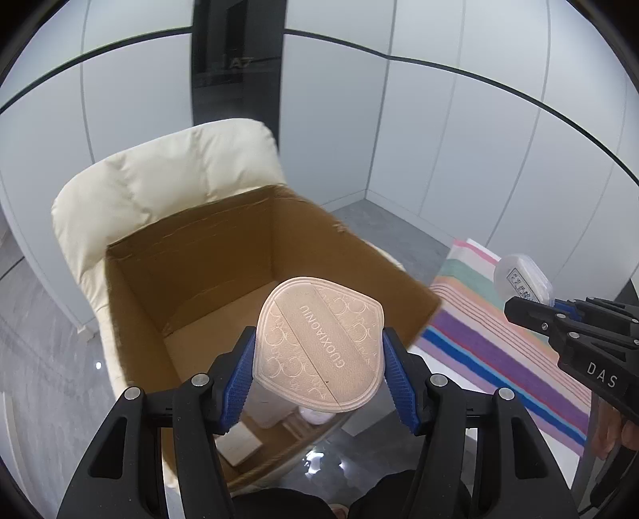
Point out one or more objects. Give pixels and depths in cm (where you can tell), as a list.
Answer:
- cream armchair [159,172]: 37.7 cm
- striped cloth [499,343]: 37.8 cm
- open brown cardboard box [199,256]: 35.1 cm
- clear round plastic case [518,276]

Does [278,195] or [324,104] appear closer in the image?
[278,195]

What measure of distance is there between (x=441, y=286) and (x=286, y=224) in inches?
13.83

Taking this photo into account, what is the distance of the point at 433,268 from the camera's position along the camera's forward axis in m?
1.224

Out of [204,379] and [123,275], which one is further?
[123,275]

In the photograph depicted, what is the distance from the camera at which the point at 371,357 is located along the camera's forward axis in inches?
4.05

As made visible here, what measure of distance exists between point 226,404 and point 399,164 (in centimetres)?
157.5

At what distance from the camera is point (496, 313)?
1.426ft

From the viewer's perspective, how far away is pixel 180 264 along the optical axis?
332 mm

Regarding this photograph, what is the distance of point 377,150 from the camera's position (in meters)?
1.438

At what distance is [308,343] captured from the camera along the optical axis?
10.6 centimetres

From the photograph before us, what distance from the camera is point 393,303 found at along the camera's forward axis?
0.278m

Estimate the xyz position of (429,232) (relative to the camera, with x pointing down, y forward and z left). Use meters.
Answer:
(-0.240, 1.431, -0.713)

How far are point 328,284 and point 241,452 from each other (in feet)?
0.849

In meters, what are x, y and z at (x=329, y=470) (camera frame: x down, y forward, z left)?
(0.594, 0.546, -0.034)

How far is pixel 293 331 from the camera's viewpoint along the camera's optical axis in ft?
0.357

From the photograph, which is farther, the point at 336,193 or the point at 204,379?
the point at 336,193

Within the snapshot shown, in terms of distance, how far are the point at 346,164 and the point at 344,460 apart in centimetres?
143.9
